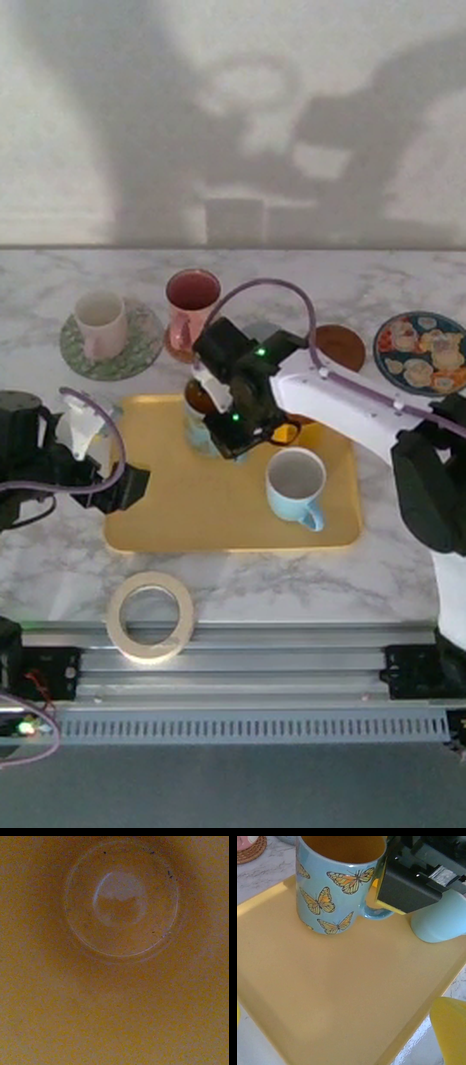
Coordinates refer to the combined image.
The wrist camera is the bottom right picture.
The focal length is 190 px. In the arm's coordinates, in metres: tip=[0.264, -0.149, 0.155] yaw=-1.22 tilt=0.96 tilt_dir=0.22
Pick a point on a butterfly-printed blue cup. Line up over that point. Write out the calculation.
Butterfly-printed blue cup: pixel (333, 885)
Spot straight below the gripper: (313, 1022)
Offset right in the image: about 0.005 m
Offset up in the image: about 0.112 m
Image right, in the arm's axes = (cos(yaw), sin(yaw)) = (cos(-1.22), sin(-1.22)) = (0.344, -0.939)
Image up, in the arm's axes = (-sin(yaw), cos(yaw)) = (0.939, 0.344)
Move = offset right * image right + offset up * image up = 0.005 * (0.344, -0.939) + 0.112 * (0.939, 0.344) = (0.107, 0.034) m
New position = tip + move = (0.264, -0.149) + (0.107, 0.034) = (0.371, -0.115) m
Distance to move = sqrt(0.107^2 + 0.034^2) = 0.112 m
Already lined up (within 0.02 m)? 0.112 >= 0.02, so no
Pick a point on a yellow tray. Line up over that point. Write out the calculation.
Yellow tray: pixel (324, 996)
Spot straight below the gripper: (313, 1022)
Offset right in the image: about 0.012 m
Offset up in the image: about 0.030 m
Image right, in the arm's axes = (cos(yaw), sin(yaw)) = (cos(-1.22), sin(-1.22)) = (0.344, -0.939)
Image up, in the arm's axes = (-sin(yaw), cos(yaw)) = (0.939, 0.344)
Move = offset right * image right + offset up * image up = 0.012 * (0.344, -0.939) + 0.030 * (0.939, 0.344) = (0.032, -0.001) m
New position = tip + move = (0.264, -0.149) + (0.032, -0.001) = (0.296, -0.150) m
Distance to move = sqrt(0.032^2 + (-0.001)^2) = 0.032 m
Already lined up (within 0.02 m)? 0.032 >= 0.02, so no
